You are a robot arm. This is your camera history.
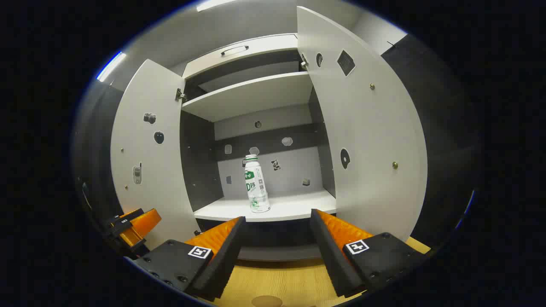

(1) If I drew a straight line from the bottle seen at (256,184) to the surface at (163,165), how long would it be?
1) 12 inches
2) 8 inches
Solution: 1
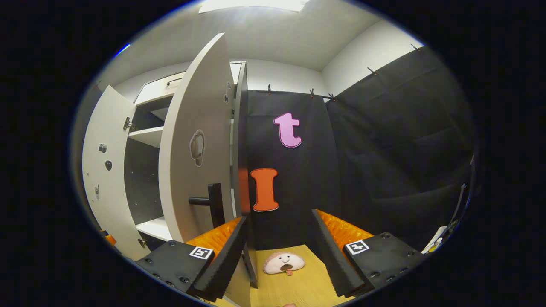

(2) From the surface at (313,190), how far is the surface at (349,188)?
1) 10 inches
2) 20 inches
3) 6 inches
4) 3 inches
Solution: 1
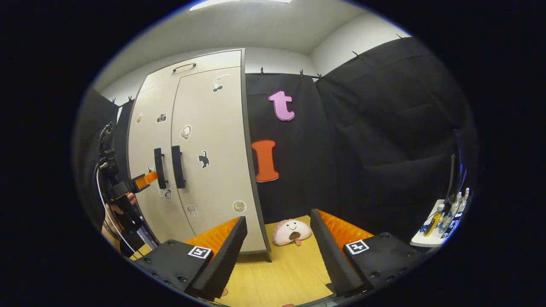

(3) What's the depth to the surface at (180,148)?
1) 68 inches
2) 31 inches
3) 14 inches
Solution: 3
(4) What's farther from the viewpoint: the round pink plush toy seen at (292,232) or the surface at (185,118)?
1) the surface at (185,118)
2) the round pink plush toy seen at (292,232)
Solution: 2
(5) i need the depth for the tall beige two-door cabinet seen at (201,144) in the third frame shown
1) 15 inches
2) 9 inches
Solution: 1
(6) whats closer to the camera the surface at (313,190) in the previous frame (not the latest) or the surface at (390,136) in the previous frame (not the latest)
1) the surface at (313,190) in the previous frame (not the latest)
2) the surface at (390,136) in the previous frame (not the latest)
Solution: 2
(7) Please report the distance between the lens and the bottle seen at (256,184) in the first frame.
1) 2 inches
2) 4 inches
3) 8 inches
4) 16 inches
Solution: 4
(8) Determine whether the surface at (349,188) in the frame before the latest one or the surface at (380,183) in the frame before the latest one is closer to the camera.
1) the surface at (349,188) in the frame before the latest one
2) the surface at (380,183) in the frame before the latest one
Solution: 2
